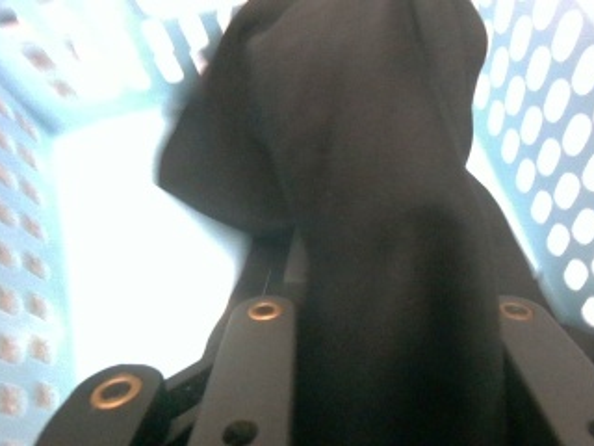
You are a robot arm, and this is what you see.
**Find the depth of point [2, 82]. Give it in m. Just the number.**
0.160

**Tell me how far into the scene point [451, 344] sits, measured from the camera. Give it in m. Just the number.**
0.065

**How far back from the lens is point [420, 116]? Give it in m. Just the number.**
0.083

